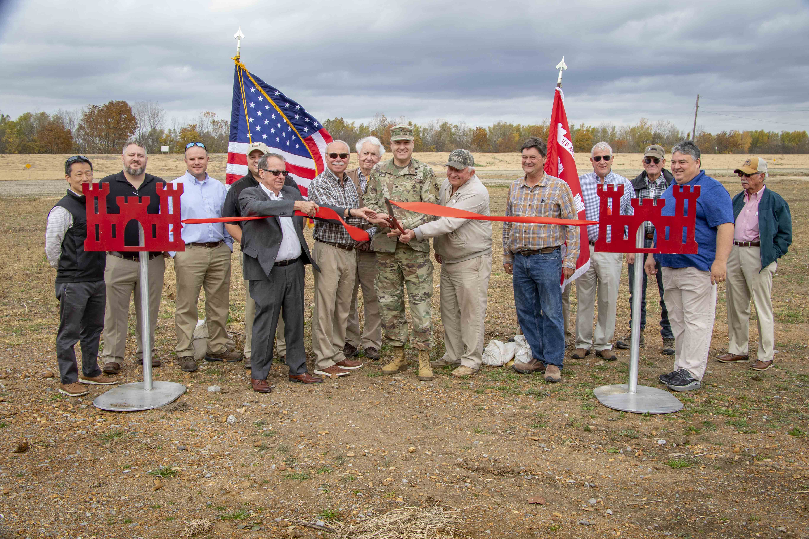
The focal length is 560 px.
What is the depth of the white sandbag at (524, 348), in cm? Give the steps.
Edges: (522, 334), (522, 363)
True size ~ 32.4 cm
Apparent size = 363 - 334 = 29 px
Depth = focal length * true size / apparent size = 560 * 32.4 / 29 = 625.7 cm
